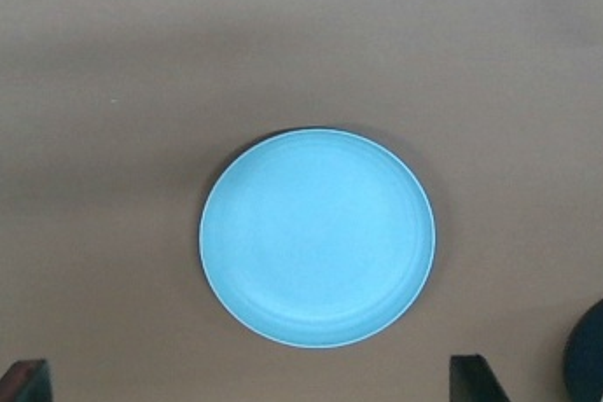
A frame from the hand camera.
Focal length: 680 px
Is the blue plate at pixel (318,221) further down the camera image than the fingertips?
no
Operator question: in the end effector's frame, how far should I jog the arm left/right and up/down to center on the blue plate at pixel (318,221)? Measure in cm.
right 3 centimetres and down 8 centimetres
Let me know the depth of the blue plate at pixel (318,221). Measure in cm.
58 centimetres
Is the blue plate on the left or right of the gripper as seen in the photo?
right
